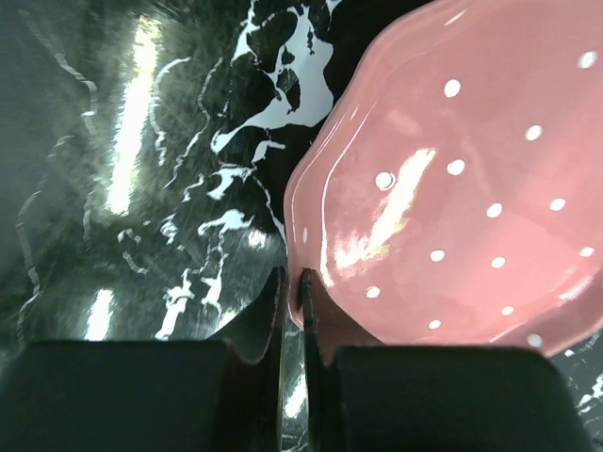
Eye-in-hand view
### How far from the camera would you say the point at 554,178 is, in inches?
6.3 in.

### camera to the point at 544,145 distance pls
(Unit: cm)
The point at 544,145 sits about 15.1 cm away.

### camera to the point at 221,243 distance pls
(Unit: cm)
Estimated at 16.2 cm.

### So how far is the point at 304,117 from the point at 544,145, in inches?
It's about 4.0 in.

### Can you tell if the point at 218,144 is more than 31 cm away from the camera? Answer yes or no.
No.

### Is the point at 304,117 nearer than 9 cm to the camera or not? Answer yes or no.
No.

